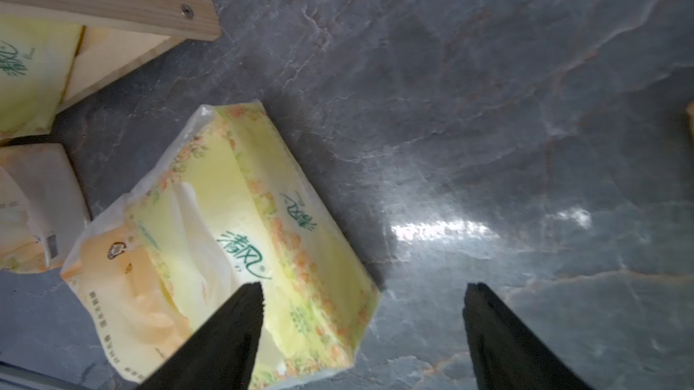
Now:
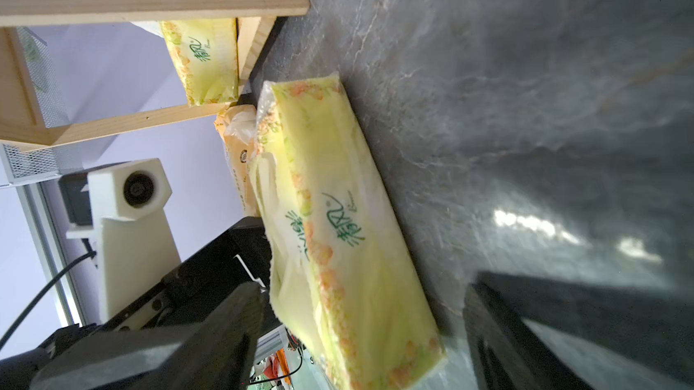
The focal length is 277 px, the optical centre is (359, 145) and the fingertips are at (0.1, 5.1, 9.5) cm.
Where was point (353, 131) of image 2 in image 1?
[284, 146]
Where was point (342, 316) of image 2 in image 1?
[320, 284]
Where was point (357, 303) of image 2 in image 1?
[326, 272]
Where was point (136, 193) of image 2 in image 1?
out of view
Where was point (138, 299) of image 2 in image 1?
out of view
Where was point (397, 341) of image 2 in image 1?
[354, 292]
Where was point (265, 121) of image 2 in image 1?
[189, 147]
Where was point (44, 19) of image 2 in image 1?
out of view
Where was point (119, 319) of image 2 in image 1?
out of view
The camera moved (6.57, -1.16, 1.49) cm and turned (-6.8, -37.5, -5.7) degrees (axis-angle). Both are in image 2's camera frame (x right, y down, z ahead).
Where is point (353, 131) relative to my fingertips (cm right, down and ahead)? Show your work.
Same point in image 1: (284, 146)
Lens distortion: small
With the camera's turn undone = (284, 146) rotated by (6.8, 37.5, 5.7) degrees = (475, 113)
Shift in x = 475 - 353 = 122 px
Pixels from centre = 475 - 359 = 116 px
Depth = (focal length * move right - pixels from centre * move ahead) / shift = (277 * 6.57 - 116 * 1.49) / 122 = (1819.89 - 172.84) / 122 = 1647.05 / 122 = 13.5 cm
Right of the camera = (x - centre x) * depth / focal length = (353 - 359) * 13.5 / 277 = -0.3 cm
Down from the camera = (y - centre y) * depth / focal length = (131 - 145) * 13.5 / 277 = -0.7 cm
From the fingertips = (right, down, depth) - fingertips = (-0.3, -0.7, 13.5) - (0.1, 5.1, 9.5) = (-0.4, -5.8, 4.0) cm
Between the fingers? no
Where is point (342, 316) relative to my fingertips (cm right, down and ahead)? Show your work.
Same point in image 1: (320, 284)
Lens distortion: small
With the camera's turn undone = (320, 284) rotated by (6.8, 37.5, 5.7) degrees = (498, 262)
Shift in x = 498 - 342 = 156 px
Pixels from centre = 498 - 359 = 139 px
Depth = (focal length * move right - pixels from centre * move ahead) / shift = (277 * 6.57 - 139 * 1.49) / 156 = (1819.89 - 207.11) / 156 = 1612.78 / 156 = 10.3 cm
Right of the camera: about -0.6 cm
Down from the camera: about 6.0 cm
From the fingertips = (right, down, depth) - fingertips = (-0.6, 6.0, 10.3) - (0.1, 5.1, 9.5) = (-0.7, 0.9, 0.8) cm
Between the fingers? maybe
